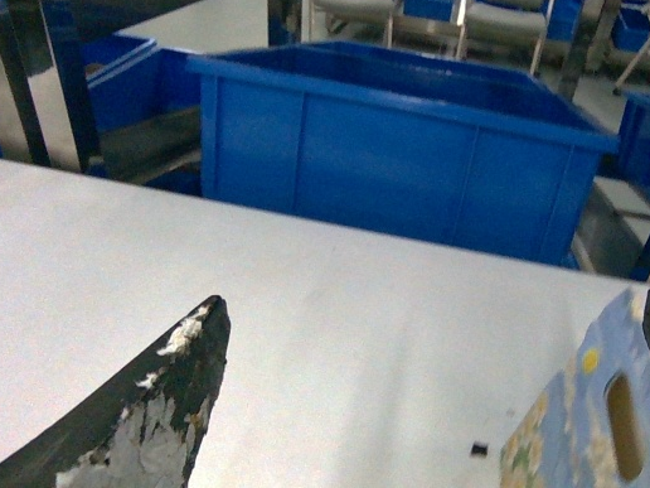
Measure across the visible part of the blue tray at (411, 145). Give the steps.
Real size ≈ 44.6 cm
Opposite edges: (201, 107), (592, 178)
Apparent size = sqrt((592 - 201)^2 + (178 - 107)^2) = 397 px
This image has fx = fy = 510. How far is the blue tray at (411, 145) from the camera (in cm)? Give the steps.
Distance = focal length * real size / apparent size = 510 * 44.6 / 397 = 57.3 cm
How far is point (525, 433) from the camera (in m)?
0.30
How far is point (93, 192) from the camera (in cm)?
52.4
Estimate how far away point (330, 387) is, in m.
0.36
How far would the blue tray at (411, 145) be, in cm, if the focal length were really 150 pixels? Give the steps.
Distance = focal length * real size / apparent size = 150 * 44.6 / 397 = 16.9 cm
